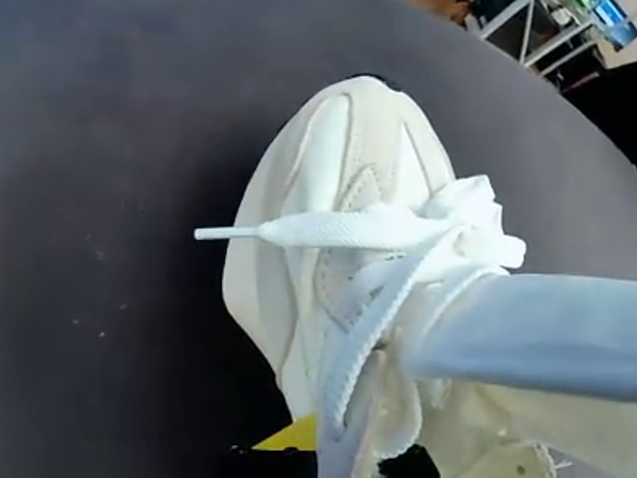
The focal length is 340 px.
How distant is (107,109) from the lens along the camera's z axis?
0.612 ft

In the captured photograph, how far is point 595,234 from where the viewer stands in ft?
1.15

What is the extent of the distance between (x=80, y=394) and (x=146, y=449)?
0.158 feet

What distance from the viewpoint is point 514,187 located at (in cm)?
29.6

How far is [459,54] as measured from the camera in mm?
332

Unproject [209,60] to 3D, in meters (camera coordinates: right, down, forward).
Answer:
(-0.080, -0.134, 0.221)

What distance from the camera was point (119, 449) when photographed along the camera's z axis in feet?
0.45

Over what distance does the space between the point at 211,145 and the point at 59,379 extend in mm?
167

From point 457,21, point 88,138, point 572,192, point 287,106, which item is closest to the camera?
point 88,138

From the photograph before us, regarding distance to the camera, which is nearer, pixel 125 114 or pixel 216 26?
pixel 125 114

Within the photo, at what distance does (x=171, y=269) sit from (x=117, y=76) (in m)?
0.15

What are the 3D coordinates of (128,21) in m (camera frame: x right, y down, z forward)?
(-0.154, -0.184, 0.208)

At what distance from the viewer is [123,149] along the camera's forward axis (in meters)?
0.18

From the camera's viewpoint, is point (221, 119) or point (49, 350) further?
point (221, 119)

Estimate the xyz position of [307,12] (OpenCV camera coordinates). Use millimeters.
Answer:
(-12, -212, 268)

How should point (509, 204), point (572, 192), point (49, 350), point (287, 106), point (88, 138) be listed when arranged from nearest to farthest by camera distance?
point (49, 350), point (88, 138), point (287, 106), point (509, 204), point (572, 192)

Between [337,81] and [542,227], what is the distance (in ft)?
0.80

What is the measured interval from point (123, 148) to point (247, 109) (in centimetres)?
8.5

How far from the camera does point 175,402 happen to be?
15.7cm

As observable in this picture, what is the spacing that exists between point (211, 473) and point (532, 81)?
571 mm

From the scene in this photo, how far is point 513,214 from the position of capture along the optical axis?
283 millimetres

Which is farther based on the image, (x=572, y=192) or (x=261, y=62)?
(x=572, y=192)

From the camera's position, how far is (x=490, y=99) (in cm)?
32.5
